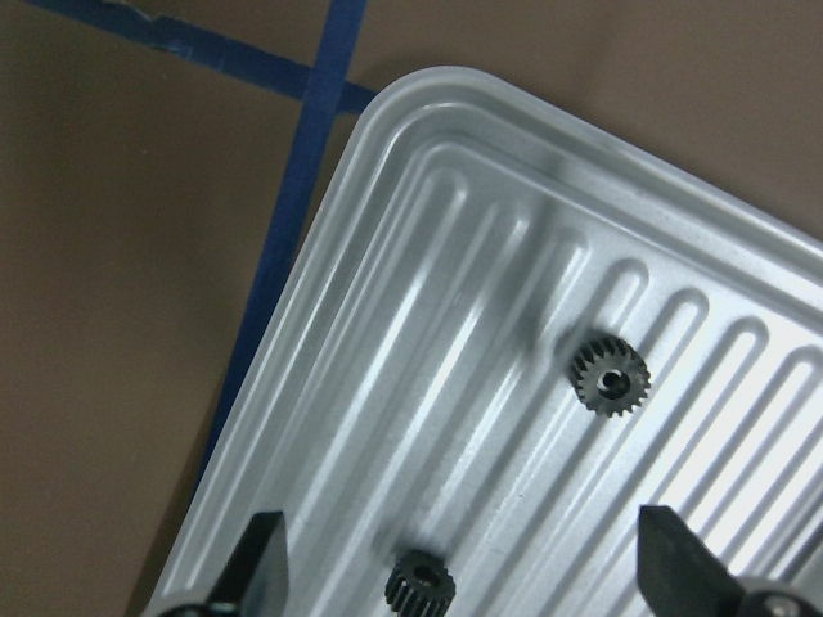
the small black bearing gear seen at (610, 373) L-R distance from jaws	right: 5 cm
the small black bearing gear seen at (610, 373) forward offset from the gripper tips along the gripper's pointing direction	2 cm
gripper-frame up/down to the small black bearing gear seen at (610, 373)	up: 4 cm
